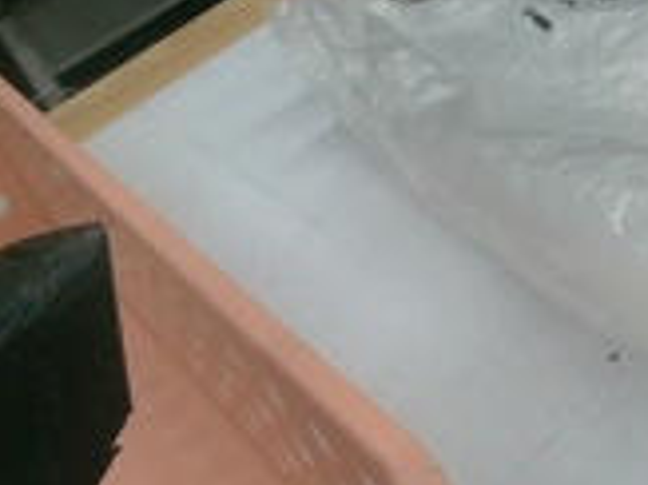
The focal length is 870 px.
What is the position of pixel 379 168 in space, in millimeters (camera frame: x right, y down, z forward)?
(20, -25, 309)

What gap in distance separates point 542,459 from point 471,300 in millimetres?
60

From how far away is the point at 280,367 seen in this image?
0.426 feet

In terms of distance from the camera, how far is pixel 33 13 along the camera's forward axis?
163.4 cm

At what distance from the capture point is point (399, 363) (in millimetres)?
235

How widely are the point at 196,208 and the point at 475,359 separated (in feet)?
0.47

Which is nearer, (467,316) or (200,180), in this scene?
(467,316)

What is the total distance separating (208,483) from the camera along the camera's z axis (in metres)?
0.22

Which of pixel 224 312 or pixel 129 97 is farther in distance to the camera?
pixel 129 97

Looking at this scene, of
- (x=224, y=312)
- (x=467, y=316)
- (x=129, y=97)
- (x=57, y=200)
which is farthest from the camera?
(x=129, y=97)

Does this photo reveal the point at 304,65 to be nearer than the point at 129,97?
Yes

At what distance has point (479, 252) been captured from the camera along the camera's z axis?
0.847 feet

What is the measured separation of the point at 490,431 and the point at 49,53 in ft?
5.29

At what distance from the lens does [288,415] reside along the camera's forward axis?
0.485 feet

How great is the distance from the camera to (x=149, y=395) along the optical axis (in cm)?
25.7

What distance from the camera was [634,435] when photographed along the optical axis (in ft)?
0.63

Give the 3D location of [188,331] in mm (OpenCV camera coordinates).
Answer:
(-30, 20, 195)

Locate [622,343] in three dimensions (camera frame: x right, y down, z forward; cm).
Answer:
(7.6, 2.6, 21.4)

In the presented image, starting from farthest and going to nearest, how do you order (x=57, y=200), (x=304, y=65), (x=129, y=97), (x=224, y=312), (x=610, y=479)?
1. (x=129, y=97)
2. (x=304, y=65)
3. (x=57, y=200)
4. (x=610, y=479)
5. (x=224, y=312)

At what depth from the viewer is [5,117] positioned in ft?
0.84

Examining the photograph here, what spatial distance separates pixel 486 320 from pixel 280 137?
14.2 cm

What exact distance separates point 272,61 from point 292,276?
15.1cm
